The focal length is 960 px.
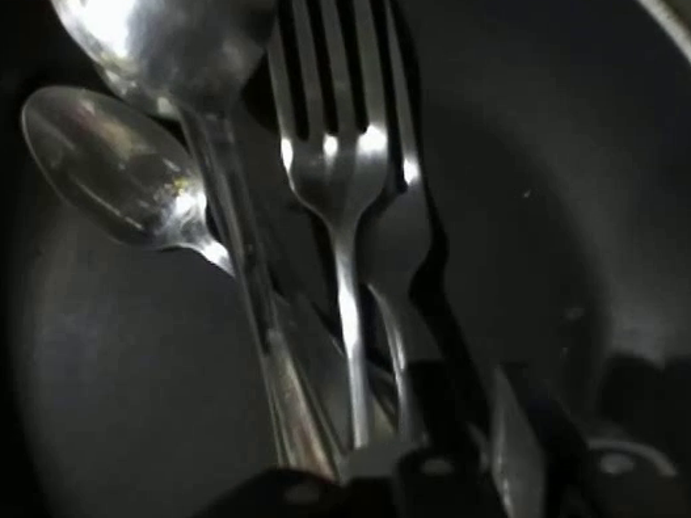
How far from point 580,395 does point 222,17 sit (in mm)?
118

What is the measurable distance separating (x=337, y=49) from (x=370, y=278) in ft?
0.169

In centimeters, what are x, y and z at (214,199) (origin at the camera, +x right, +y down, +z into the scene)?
(-2.9, -1.3, 21.2)

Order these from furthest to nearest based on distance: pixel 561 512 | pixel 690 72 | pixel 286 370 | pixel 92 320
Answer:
pixel 92 320, pixel 286 370, pixel 690 72, pixel 561 512

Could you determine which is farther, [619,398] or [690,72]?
[619,398]

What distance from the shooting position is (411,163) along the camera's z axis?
0.220 metres

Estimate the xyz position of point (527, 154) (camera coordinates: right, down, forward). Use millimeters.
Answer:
(41, -24, 223)

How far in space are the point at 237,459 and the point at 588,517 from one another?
0.123 m

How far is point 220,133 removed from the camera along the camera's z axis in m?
0.207

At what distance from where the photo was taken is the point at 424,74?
0.721ft

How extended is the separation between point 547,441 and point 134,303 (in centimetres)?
12.3

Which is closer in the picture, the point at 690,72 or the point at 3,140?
the point at 690,72

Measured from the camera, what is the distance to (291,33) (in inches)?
8.32

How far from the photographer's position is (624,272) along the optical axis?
0.220 meters

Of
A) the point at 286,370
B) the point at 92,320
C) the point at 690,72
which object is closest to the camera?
the point at 690,72

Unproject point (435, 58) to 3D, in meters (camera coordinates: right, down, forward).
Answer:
(0.020, -0.044, 0.218)

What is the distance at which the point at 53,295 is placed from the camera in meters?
0.231

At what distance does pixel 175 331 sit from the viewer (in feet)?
0.757

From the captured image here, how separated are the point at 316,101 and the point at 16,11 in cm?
6.6

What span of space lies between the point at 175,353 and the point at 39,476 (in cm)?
4.4

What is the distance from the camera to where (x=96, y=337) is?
0.231m

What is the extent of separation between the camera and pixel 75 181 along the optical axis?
0.221 m

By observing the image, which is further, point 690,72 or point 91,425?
point 91,425
